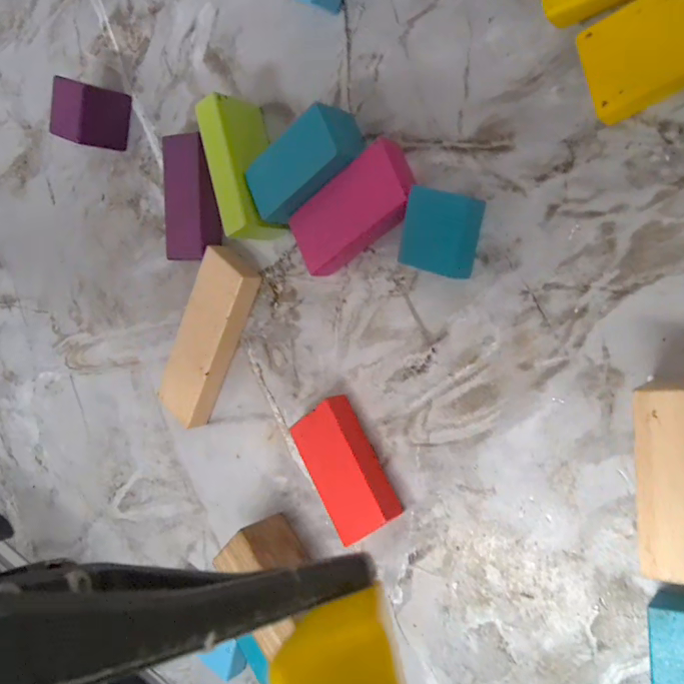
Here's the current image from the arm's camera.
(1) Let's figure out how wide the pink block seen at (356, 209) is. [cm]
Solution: 3.2 centimeters
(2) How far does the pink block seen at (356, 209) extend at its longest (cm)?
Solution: 6.3 centimeters
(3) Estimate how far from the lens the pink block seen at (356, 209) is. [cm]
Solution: 28.9 centimeters
